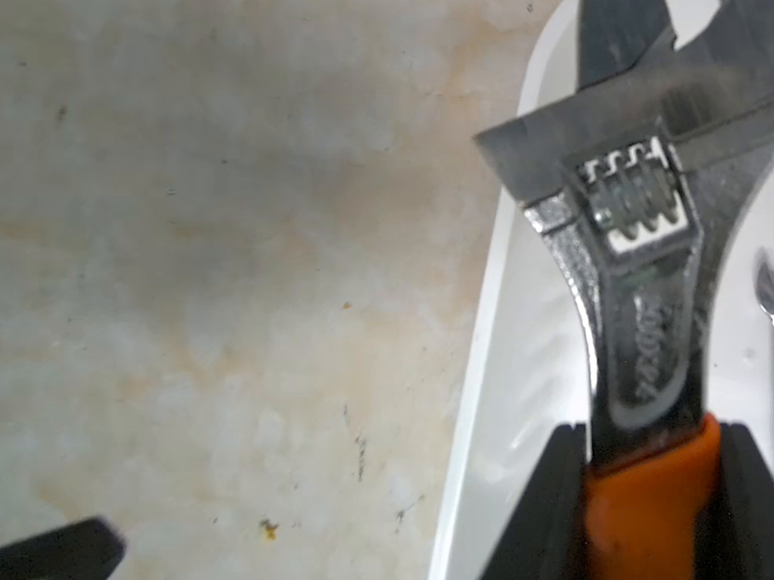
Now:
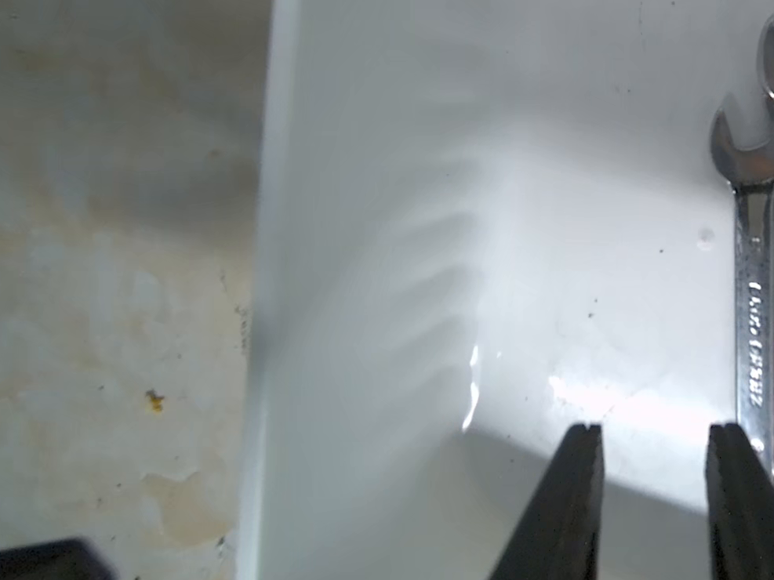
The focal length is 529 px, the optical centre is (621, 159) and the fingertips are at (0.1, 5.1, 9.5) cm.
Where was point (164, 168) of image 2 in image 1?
[299, 319]
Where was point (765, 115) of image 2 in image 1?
out of view
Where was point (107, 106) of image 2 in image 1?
[249, 266]
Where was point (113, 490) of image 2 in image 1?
out of view
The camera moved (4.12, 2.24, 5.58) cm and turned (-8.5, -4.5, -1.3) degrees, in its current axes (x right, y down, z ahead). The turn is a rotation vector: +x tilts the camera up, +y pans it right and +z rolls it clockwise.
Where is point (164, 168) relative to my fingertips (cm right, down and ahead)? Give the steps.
Same point in image 1: (299, 319)
Lens distortion: small
With the camera's turn undone = (299, 319) rotated by (8.5, 4.5, 1.3) degrees = (360, 225)
Parallax in x = 360 - 164 = 196 px
Pixels from centre = 360 - 621 = -261 px
Depth = (focal length × move right - pixels from centre × move ahead) / parallax = (529 × 4.12 - (-261) × 5.58) / 196 = (2179.48 - (-1456.38)) / 196 = 3635.86 / 196 = 18.6 cm
Right of the camera = (x - centre x) × depth / focal length = (164 - 621) × 18.6 / 529 = -16.1 cm
Down from the camera = (y - centre y) × depth / focal length = (168 - 159) × 18.6 / 529 = 0.3 cm
Offset = (right, down, depth) - fingertips = (-16.1, 0.3, 18.6) - (0.1, 5.1, 9.5) = (-16.2, -4.8, 9.1) cm
Between the fingers? no
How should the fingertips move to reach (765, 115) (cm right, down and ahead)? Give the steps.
Same point in image 1: out of view, so can't triangulate
Depth ≈ 14.0 cm
Right of the camera = (x - centre x) × depth / focal length = (765 - 621) × 14.0 / 529 = 3.8 cm
Down from the camera = (y - centre y) × depth / focal length = (115 - 159) × 14.0 / 529 = -1.2 cm
Offset = (right, down, depth) - fingertips = (3.8, -1.2, 14.0) - (0.1, 5.1, 9.5) = (3.7, -6.3, 4.5) cm
Between the fingers? no
